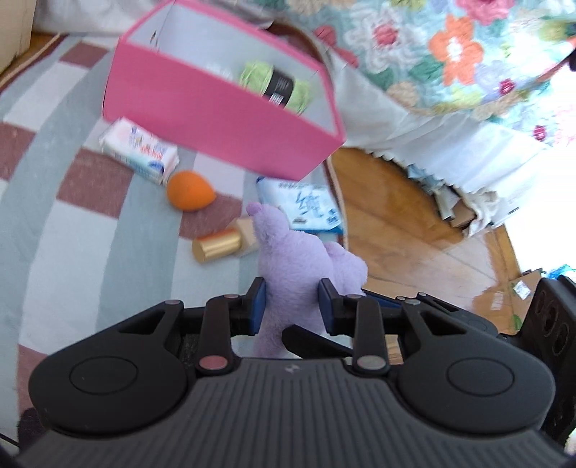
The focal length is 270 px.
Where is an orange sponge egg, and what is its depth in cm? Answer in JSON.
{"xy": [189, 190], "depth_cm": 24.6}
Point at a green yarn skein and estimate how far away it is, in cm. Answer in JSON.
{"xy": [275, 83], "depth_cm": 37.4}
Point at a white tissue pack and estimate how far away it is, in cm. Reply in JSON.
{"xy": [140, 151], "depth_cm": 23.7}
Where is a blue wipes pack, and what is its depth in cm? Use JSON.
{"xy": [302, 205], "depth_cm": 35.7}
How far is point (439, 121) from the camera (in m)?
0.531
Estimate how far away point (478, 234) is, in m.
1.177
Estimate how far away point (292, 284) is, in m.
0.142
